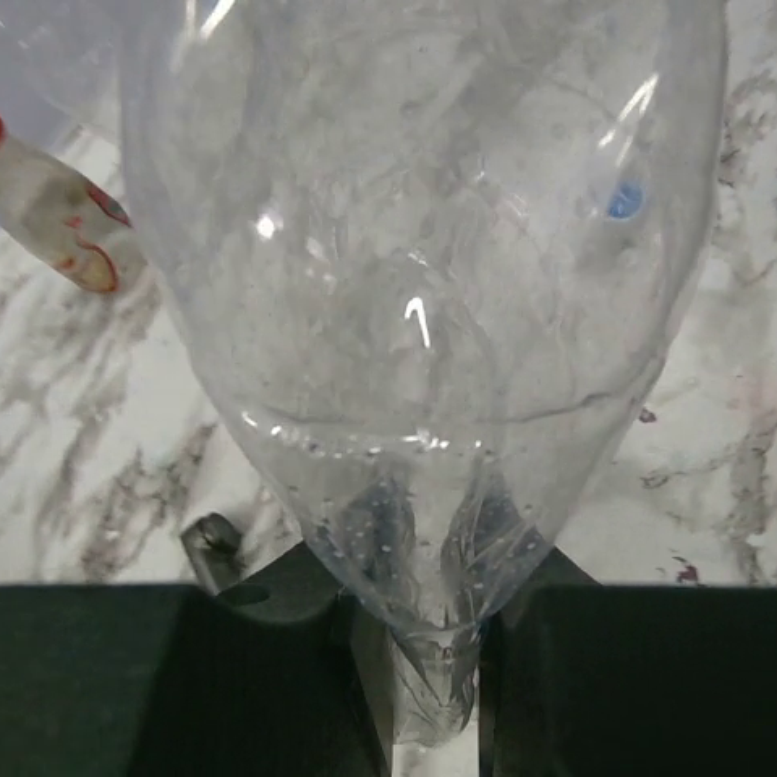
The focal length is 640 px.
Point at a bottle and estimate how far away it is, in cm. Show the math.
Pixel: (63, 219)
Opposite edges: (7, 230), (59, 162)
Span in the image = √((59 − 7)² + (230 − 162)²) = 86 px
Actual span ≈ 5.4 cm
Depth = focal length × actual span ÷ span in the image = 640 × 5.4 ÷ 86 = 40.2 cm
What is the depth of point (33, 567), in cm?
39.0
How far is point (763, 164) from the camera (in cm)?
35.7
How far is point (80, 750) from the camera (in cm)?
2.9
